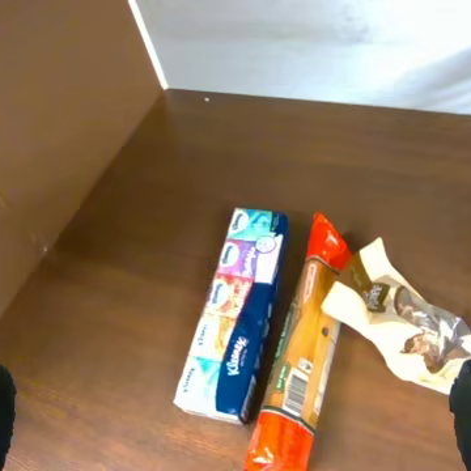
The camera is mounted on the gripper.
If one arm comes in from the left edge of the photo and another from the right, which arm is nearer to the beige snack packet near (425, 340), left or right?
Right
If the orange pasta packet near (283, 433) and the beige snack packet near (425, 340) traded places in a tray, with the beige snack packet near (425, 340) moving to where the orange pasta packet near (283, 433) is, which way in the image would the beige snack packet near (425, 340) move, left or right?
Left
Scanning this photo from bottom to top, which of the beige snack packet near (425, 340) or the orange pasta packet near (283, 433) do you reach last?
The beige snack packet
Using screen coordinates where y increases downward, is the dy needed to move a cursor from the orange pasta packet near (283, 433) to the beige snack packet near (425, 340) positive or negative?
Negative
